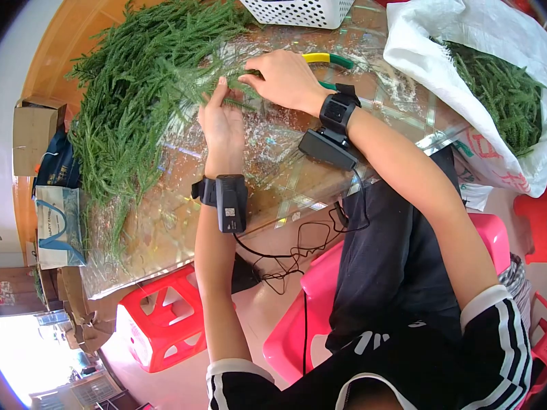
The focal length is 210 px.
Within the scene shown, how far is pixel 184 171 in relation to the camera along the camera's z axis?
35.8 centimetres

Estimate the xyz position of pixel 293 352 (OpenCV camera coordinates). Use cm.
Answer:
(3.5, 27.9, 32.4)

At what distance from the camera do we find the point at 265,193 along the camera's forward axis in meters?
0.298

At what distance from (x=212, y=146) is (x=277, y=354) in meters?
0.367

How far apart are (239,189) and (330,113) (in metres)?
0.132

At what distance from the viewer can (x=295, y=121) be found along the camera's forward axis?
0.286 meters

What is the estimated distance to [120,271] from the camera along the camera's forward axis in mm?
445

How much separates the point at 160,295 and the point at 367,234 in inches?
42.44

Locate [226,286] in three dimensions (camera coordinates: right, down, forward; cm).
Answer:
(-7.0, 11.9, 28.6)

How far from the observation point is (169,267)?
14.75 inches

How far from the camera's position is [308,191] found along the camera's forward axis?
0.281 metres

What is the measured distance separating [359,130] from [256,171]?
6.16 inches

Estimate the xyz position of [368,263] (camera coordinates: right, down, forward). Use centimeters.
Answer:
(16.4, 10.2, 32.8)

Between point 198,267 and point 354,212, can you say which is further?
point 354,212

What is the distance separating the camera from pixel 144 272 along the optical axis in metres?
0.402

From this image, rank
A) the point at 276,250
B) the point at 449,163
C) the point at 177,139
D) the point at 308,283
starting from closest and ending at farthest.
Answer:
1. the point at 449,163
2. the point at 177,139
3. the point at 308,283
4. the point at 276,250

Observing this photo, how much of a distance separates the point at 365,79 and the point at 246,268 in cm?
77.1

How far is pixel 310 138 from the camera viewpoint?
0.800ft

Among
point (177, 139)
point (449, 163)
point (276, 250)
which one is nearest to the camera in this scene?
point (449, 163)

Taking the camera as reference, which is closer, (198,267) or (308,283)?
(198,267)

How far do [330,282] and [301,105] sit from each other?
16.25 inches

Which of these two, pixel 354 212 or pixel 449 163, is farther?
pixel 354 212

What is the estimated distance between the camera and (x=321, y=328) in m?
0.459
